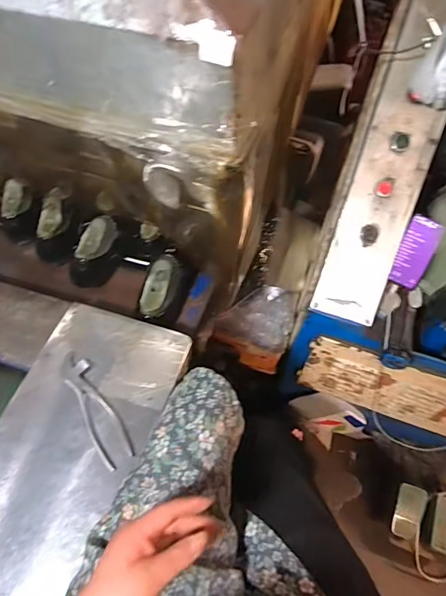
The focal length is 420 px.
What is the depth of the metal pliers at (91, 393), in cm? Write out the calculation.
Opposite edges: (64, 360), (117, 468)
Real span across the line of sight ≈ 17.8 cm
Span in the image = √((117 − 64)² + (468 − 360)²) = 120 px
Depth = focal length × real span ÷ span in the image = 420 × 17.8 ÷ 120 = 62.3 cm
